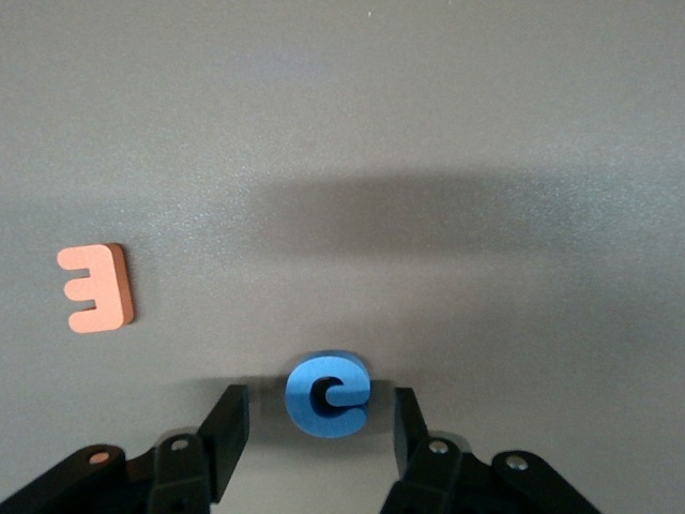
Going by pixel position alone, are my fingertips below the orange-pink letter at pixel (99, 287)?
Yes.
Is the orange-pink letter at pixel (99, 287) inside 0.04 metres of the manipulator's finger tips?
no
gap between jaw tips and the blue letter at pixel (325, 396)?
I estimate 0.5 inches.
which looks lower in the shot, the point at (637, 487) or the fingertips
In the shot, the point at (637, 487) appears lower than the fingertips.
